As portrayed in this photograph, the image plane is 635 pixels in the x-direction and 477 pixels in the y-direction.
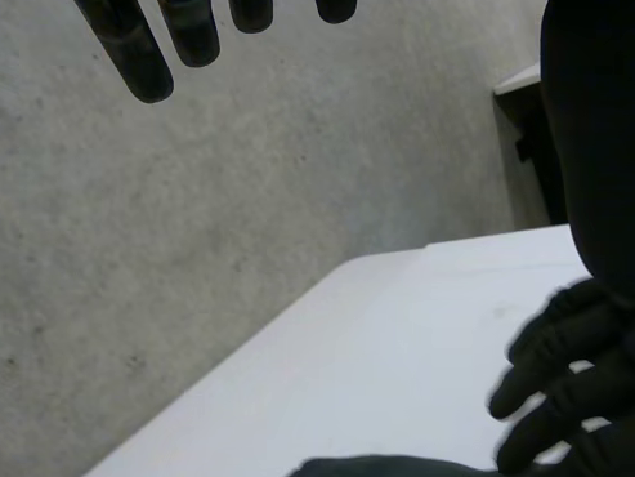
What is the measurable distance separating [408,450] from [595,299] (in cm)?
22.5

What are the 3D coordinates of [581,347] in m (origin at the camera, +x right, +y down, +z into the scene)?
(0.128, 0.053, 0.240)

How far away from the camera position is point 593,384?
0.224m

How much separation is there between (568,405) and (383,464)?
7.13 inches

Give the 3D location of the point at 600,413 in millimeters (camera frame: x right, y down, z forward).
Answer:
(126, 78, 220)

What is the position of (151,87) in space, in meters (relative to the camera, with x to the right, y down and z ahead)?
(-0.054, -0.050, 0.166)

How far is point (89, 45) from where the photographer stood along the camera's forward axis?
63.1cm

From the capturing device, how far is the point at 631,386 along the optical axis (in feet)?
0.693

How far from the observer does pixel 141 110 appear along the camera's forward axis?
673 mm

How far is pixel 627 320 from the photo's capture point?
0.228 metres

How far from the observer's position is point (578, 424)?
0.745ft

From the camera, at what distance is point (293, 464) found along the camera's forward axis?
45.1cm

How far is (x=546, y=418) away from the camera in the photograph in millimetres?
238

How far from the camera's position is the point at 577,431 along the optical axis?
227 millimetres
